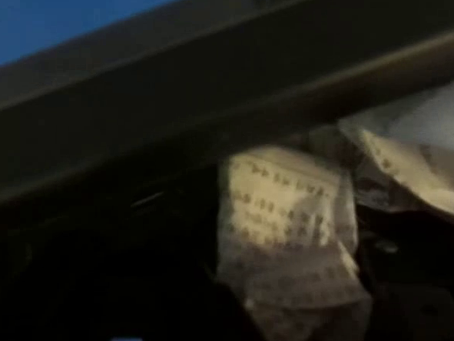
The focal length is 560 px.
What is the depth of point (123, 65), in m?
0.092
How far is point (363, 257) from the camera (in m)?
0.115
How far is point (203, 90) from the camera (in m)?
0.088
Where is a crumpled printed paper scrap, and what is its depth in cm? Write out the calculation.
Location: (293, 222)
Edges: (216, 260), (358, 237)
Size in the image = sqrt((358 - 216)^2 + (260 - 237)^2) = 144 px
True size: about 2.9 cm
Depth = focal length * true size / size in the image = 560 * 2.9 / 144 = 11.3 cm
